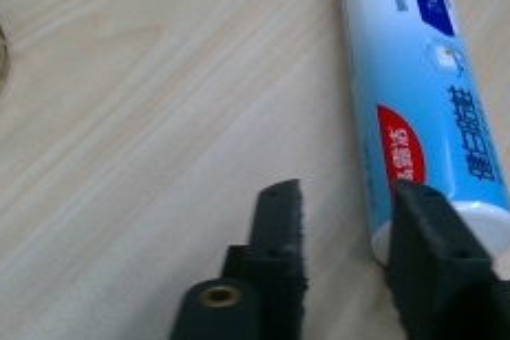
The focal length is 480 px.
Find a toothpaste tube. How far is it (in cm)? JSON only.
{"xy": [422, 98], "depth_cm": 13.4}
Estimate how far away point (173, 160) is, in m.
0.153
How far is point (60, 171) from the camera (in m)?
0.146
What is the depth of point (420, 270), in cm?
8.2
